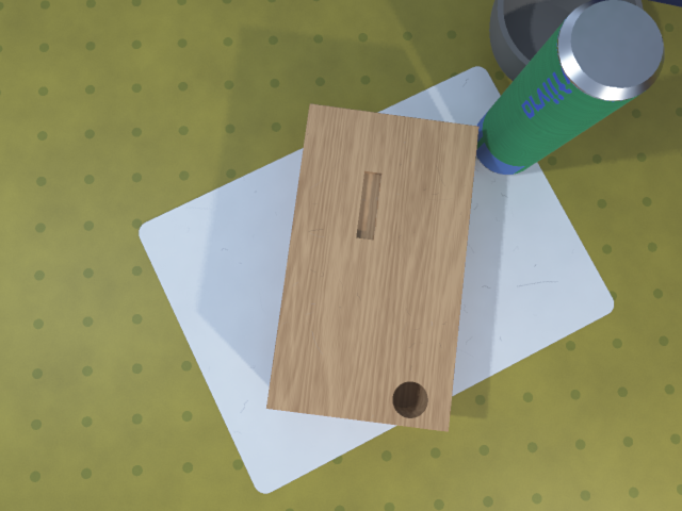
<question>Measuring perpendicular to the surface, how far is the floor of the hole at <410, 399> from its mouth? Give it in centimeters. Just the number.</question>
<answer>2.6</answer>
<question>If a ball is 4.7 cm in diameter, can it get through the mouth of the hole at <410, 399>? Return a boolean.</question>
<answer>False</answer>
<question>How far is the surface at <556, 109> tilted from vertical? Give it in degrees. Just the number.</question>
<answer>0</answer>
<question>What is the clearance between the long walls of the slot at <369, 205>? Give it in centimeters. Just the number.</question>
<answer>1.2</answer>
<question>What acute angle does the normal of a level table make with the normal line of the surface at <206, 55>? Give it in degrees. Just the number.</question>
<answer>0</answer>
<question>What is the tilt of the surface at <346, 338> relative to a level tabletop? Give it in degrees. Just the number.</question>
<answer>0</answer>
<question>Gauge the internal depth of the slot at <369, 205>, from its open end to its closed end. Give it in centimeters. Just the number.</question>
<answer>0.4</answer>
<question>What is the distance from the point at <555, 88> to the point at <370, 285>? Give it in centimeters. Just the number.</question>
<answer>15.3</answer>
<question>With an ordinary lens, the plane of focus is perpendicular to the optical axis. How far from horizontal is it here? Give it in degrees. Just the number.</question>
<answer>6</answer>
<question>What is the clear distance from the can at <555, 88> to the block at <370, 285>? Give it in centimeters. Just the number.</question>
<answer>0.9</answer>
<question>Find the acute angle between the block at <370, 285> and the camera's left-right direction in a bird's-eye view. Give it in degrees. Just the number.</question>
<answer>83</answer>
